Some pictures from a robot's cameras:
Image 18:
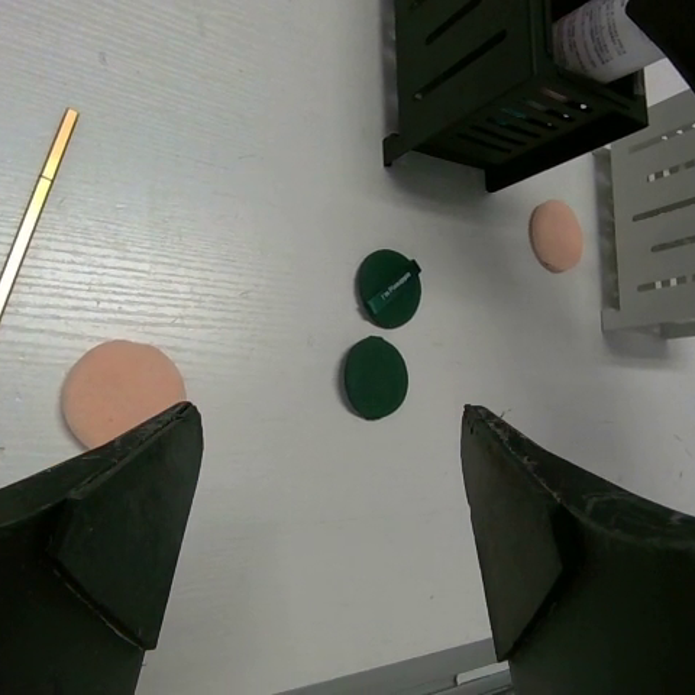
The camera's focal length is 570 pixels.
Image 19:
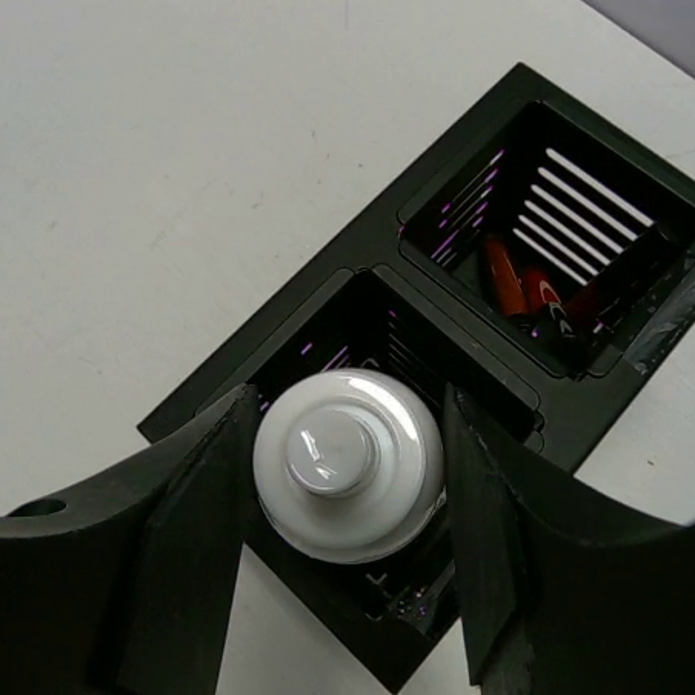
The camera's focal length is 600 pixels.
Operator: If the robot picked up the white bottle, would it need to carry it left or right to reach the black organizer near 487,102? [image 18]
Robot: Left.
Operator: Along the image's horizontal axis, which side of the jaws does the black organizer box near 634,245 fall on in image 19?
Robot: Right.
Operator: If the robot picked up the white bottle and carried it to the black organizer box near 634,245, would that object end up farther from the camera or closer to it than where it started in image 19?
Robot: Farther.
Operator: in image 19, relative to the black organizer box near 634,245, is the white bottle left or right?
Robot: Left.
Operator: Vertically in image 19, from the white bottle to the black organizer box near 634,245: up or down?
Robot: Up.
